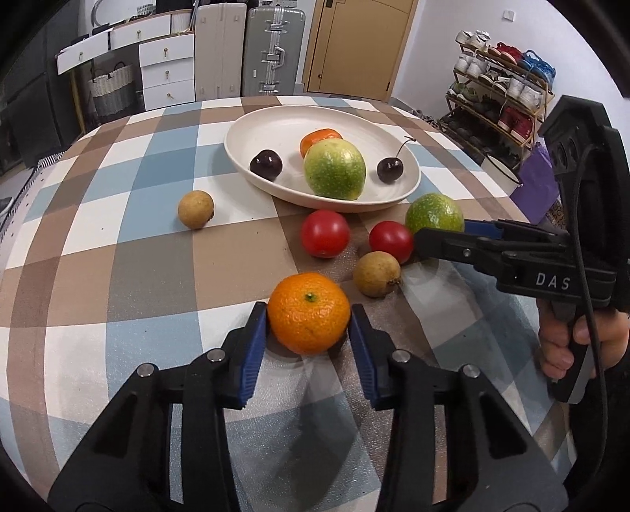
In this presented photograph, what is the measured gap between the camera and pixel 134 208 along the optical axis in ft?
0.618

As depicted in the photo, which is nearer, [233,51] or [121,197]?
[121,197]

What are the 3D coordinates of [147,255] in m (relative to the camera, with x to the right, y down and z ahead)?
(-0.128, 0.006, 0.161)

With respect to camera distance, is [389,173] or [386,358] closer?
[386,358]

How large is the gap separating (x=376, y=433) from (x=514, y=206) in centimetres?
44.7

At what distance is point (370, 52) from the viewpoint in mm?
2239

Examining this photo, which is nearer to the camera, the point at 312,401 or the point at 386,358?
the point at 386,358

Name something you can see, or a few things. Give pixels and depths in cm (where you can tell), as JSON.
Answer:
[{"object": "longan", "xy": [375, 273], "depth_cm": 15.4}, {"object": "checked table", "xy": [117, 275], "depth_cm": 14.4}, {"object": "mandarin", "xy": [308, 313], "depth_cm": 11.5}, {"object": "green passion fruit", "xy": [334, 168], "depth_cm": 18.6}, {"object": "cream plate", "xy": [409, 185]}]

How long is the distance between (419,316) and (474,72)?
184.8 centimetres

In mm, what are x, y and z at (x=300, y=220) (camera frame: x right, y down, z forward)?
(-7, -23, 209)

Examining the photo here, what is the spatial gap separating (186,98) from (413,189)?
6.827 ft

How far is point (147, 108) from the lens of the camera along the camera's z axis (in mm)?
1434

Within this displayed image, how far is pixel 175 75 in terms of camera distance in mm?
1327

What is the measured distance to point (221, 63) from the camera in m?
1.417

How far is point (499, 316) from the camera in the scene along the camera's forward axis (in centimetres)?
17.2

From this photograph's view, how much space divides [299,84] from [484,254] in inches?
119.69

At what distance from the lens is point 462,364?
142 mm

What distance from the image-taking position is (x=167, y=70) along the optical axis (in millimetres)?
1263
